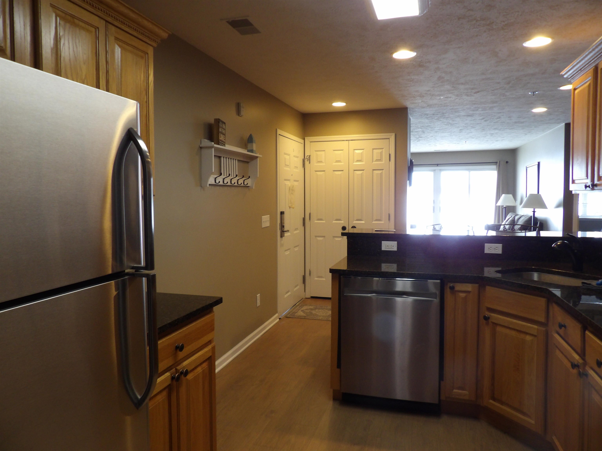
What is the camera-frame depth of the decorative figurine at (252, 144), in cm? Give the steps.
Opposite edges: (250, 133), (251, 152)
Actual size across the view ≈ 17.2 cm
Size in the image = √((251 - 250)² + (152 - 133)²) = 19 px
Focal length ≈ 420 px
Depth = focal length × actual size / size in the image = 420 × 17.2 / 19 = 380.2 cm
